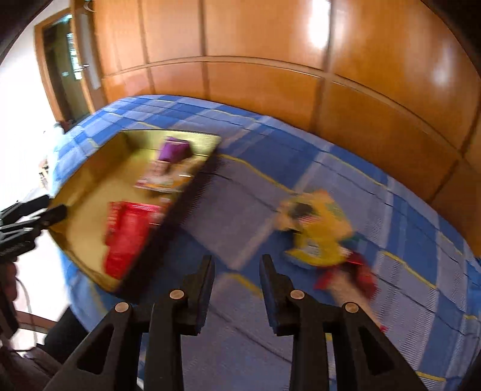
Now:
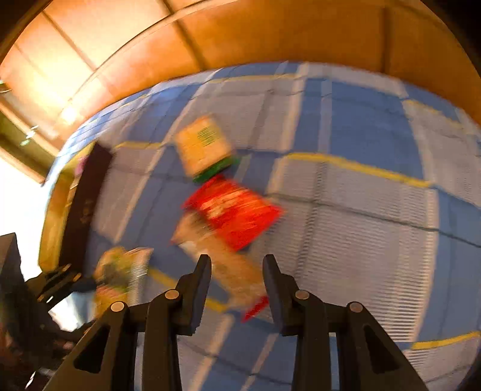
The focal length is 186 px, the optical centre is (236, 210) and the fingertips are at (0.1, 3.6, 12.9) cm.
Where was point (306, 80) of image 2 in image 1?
[393, 195]
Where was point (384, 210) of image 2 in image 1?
[416, 296]
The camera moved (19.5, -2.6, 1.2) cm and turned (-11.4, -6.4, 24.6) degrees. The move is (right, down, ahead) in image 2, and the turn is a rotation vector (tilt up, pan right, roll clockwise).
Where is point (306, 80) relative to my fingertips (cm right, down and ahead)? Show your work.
In image 1: (393, 195)
Lens distortion: too large to triangulate
Depth: about 20.6 cm
Right of the camera: about 10.2 cm
Down from the camera: about -18.9 cm
Offset = (right, down, depth) - fingertips = (10.2, -18.9, 20.6) - (0.1, 3.6, 12.9) = (10.1, -22.5, 7.7) cm
If I closed now, would that point be between the fingertips? no
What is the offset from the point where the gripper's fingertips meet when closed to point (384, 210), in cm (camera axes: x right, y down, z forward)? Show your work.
In image 1: (416, 296)
Lens distortion: too large to triangulate
Depth: about 12.4 cm
Right of the camera: about 13.0 cm
Down from the camera: about 0.0 cm
Offset = (right, down, depth) - fingertips = (13.0, 0.0, 12.4) - (0.1, 3.6, 12.9) = (12.9, -3.6, -0.5) cm
If I closed now, would that point be between the fingertips? no
